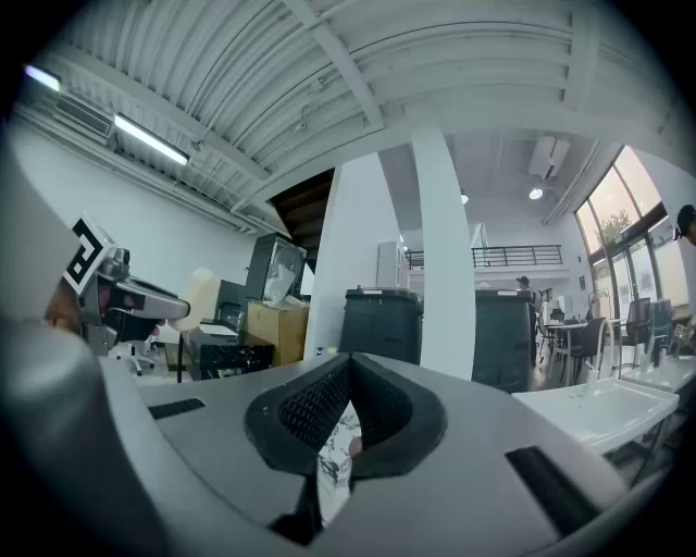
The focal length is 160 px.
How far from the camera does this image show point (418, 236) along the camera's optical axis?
5618mm

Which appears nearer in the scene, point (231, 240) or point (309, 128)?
point (309, 128)

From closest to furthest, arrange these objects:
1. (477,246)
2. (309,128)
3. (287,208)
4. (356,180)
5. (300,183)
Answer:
(309,128), (356,180), (300,183), (287,208), (477,246)

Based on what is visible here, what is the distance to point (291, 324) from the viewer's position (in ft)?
3.769

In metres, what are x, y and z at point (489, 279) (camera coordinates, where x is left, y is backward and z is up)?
(-4.249, -4.103, -0.145)

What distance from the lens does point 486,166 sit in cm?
267.0

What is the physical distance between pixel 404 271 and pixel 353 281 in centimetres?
127.0

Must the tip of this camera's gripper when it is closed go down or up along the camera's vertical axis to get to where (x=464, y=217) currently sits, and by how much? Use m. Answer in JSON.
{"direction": "up", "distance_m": 0.320}

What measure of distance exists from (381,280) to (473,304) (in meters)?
1.681

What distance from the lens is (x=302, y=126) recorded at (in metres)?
1.328

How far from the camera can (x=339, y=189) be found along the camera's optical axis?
4.978 ft

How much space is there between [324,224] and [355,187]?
0.738 m

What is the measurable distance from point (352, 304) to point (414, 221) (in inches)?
200.73

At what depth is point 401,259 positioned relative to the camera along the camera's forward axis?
251.8 cm

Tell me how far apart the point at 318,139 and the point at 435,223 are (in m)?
1.681

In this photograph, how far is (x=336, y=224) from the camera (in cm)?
146.0

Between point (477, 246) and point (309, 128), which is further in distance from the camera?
point (477, 246)

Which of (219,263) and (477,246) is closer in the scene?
(219,263)

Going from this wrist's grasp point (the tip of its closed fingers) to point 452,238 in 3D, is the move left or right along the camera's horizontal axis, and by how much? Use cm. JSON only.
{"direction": "right", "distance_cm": 47.2}

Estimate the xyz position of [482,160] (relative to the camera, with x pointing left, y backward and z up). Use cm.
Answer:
(-287.9, -255.7, 247.6)

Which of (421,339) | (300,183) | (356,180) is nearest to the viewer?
(421,339)

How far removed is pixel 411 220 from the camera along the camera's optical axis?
5.275 meters

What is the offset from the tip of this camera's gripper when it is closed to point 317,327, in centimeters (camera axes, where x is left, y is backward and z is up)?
(24.2, -109.4, -35.5)

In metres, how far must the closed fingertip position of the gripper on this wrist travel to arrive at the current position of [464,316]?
0.669

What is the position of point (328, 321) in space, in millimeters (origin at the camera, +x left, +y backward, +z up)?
(173, -1328, -392)

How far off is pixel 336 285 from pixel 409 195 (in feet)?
13.735

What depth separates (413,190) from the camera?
13.731 ft
